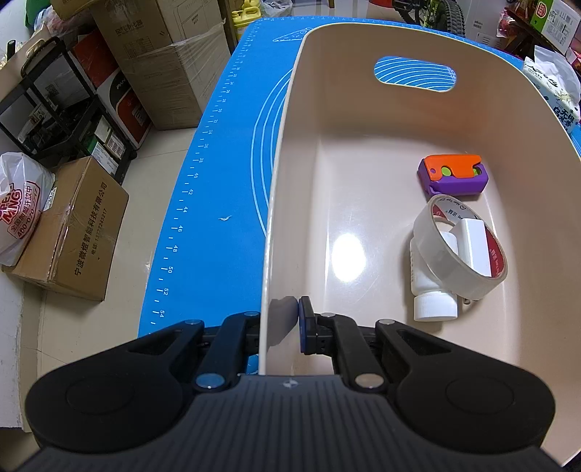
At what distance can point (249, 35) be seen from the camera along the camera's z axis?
378 mm

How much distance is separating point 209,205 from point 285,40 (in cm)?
32.4

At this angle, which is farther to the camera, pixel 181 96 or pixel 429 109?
pixel 181 96

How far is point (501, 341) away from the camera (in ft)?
0.537

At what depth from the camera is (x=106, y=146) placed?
29.19 inches

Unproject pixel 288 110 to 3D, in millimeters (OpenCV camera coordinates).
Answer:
(-2, -60, 120)

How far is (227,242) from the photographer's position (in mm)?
221

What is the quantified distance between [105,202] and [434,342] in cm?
89.6

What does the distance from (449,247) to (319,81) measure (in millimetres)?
161

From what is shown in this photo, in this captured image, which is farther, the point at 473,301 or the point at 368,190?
the point at 368,190

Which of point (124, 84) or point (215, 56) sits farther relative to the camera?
point (215, 56)

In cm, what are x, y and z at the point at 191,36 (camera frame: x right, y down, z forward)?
(-32.1, -63.8, 64.2)

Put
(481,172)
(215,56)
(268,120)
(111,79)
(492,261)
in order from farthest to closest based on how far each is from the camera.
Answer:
1. (215,56)
2. (111,79)
3. (268,120)
4. (481,172)
5. (492,261)

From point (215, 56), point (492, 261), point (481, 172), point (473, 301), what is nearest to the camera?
point (492, 261)

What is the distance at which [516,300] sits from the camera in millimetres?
170

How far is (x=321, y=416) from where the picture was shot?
4.7cm

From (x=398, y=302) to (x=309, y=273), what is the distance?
0.236ft

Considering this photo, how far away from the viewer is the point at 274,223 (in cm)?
9.6

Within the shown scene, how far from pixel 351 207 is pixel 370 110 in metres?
0.100

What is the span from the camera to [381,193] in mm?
229

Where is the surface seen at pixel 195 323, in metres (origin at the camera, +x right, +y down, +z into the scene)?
(-0.033, 0.030, 0.086)

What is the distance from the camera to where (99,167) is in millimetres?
655

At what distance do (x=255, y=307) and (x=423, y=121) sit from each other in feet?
0.775
